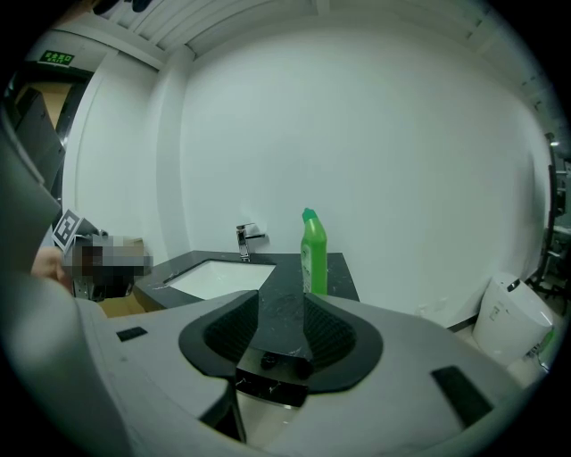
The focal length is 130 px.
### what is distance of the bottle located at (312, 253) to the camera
256mm or so.

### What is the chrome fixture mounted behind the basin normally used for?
It is used to run water into the sink for washing.

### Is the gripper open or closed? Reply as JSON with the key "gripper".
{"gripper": "open"}

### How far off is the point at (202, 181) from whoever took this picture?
It's about 758mm away.

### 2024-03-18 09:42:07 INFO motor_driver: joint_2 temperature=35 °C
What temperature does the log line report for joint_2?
The log line reports a temperature of 35 °C for joint_2.

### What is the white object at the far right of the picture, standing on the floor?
A white toilet

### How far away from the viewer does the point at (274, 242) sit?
The point at (274, 242) sits about 701mm away.

